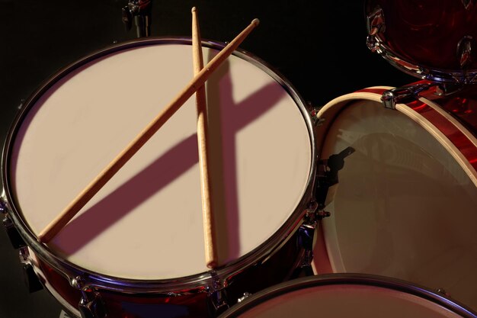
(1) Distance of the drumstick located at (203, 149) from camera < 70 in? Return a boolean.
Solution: True
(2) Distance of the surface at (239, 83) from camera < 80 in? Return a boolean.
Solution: True
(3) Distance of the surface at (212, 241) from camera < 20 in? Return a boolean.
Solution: False
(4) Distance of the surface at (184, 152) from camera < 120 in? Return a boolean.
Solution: True
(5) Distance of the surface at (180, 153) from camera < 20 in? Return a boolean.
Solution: False
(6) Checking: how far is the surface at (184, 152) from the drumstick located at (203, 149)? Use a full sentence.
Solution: The real-world distance between the surface at (184, 152) and the drumstick located at (203, 149) is approximately 3.9 cm.
